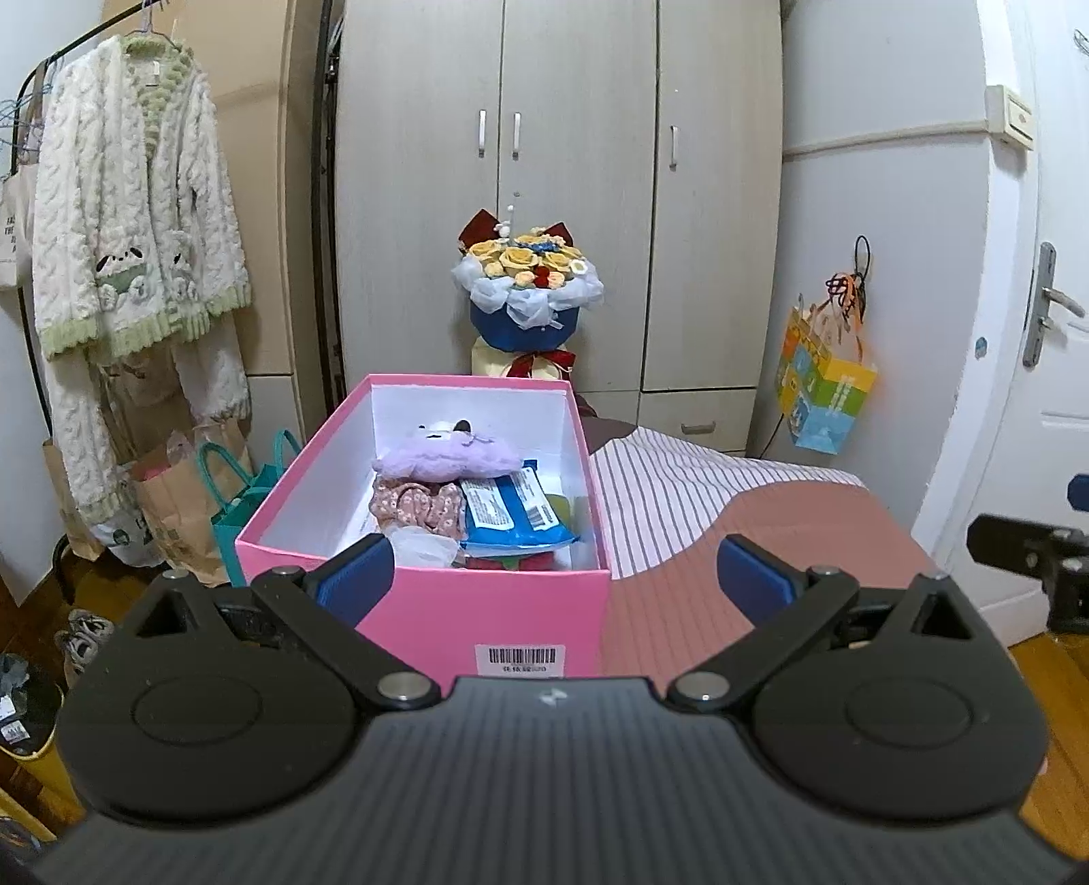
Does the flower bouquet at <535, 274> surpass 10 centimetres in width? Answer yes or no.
yes
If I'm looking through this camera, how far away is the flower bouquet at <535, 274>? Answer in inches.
32.8 inches.
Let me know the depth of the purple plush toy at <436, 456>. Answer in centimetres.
Looks like 37.5 centimetres.
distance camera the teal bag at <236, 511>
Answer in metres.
0.930 metres.
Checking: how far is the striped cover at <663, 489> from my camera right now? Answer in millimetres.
Estimated at 508 millimetres.
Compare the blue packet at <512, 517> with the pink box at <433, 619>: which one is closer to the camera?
Looks like the pink box.
